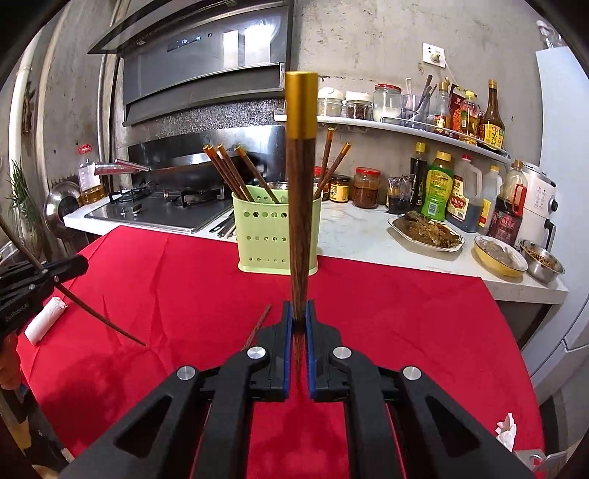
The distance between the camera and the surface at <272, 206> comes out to 33.8 cm.
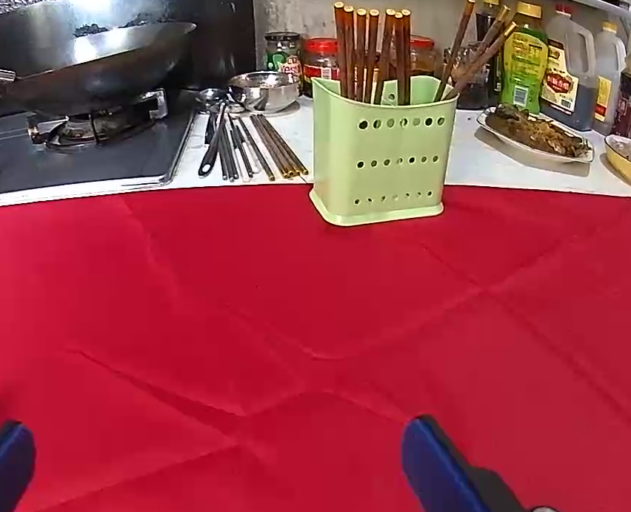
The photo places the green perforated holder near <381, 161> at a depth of 45.2 cm.
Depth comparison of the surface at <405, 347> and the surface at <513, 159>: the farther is the surface at <513, 159>.
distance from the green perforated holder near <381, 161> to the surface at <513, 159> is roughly 35.1 cm
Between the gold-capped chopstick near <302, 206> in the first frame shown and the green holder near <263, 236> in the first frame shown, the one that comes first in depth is the gold-capped chopstick.
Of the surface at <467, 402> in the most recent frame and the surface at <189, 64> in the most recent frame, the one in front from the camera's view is the surface at <467, 402> in the most recent frame.
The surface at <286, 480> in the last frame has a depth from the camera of 25.9 cm.
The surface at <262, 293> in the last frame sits 39.8 cm from the camera.
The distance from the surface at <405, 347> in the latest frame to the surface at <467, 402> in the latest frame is 6.9 cm.
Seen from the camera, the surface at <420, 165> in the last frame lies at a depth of 46.9 cm.
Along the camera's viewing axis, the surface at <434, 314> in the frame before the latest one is 30.7 cm out.
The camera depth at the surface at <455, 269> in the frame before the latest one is 42.6 cm.
